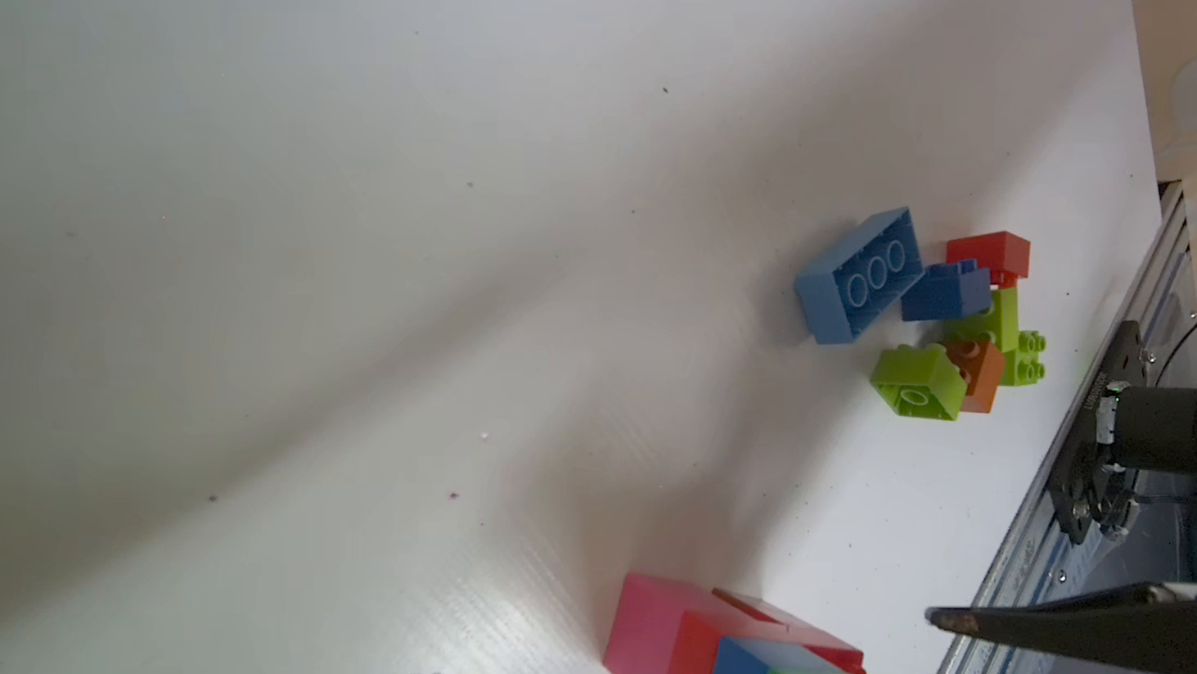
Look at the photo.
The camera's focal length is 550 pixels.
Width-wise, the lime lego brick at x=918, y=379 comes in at 4.4 centimeters.
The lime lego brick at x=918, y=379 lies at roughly 25.8 centimeters from the camera.
